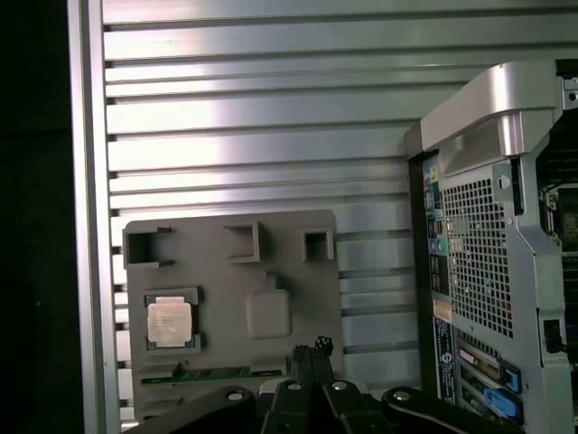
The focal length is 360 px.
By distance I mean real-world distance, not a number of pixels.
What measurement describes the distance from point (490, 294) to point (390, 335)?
14.2 centimetres

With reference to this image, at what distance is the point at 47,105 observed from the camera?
119.3cm

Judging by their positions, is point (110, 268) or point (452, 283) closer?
point (452, 283)

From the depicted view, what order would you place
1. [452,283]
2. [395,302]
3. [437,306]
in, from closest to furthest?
[452,283] < [437,306] < [395,302]

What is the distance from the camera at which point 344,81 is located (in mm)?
384

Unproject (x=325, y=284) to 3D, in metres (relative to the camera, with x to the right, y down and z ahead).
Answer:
(0.039, 0.065, 0.373)

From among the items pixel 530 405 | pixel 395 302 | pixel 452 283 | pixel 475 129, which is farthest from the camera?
pixel 395 302

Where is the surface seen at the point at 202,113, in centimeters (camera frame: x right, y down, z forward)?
(-9.1, -11.6, 38.1)

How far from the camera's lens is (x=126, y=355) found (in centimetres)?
37.2

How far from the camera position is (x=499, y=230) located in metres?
0.24

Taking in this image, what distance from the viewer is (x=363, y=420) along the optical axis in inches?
3.60

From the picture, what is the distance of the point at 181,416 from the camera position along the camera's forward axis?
0.09 metres

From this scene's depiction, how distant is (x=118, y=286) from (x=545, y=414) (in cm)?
37.5

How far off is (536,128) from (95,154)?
39.2cm

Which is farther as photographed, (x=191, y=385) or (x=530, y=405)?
(x=191, y=385)

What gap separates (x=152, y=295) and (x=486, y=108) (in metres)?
0.33

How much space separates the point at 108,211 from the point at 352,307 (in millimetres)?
278

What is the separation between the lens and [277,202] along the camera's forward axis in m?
0.38

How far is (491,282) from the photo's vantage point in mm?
261

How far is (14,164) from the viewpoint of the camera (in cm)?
120.3

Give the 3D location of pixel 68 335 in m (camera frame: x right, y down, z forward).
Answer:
(-0.737, 0.382, 1.188)

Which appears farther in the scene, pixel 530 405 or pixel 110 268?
pixel 110 268

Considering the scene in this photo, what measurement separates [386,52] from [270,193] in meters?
0.20
